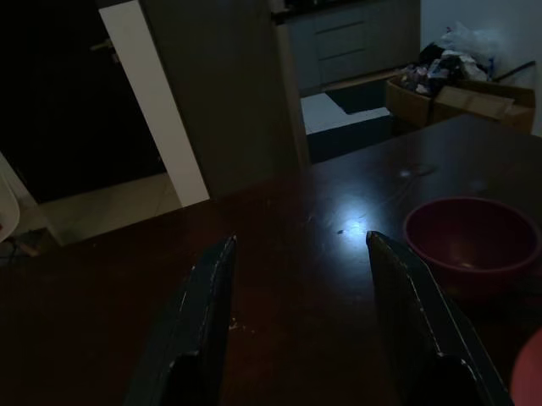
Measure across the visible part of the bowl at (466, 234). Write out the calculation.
Real size ≈ 9.3 cm
Edges: (433, 200), (513, 281)
Size in pixels = sqrt((513 - 433)^2 + (281 - 200)^2) = 114 px
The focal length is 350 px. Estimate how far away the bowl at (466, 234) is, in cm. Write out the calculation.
Distance from the camera = focal length * real size / size in pixels = 350 * 9.3 / 114 = 28.6 cm
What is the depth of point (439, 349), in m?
0.066
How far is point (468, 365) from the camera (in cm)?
6.5
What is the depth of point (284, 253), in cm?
38.5
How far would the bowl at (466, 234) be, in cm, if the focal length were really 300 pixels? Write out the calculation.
Distance from the camera = focal length * real size / size in pixels = 300 * 9.3 / 114 = 24.5 cm
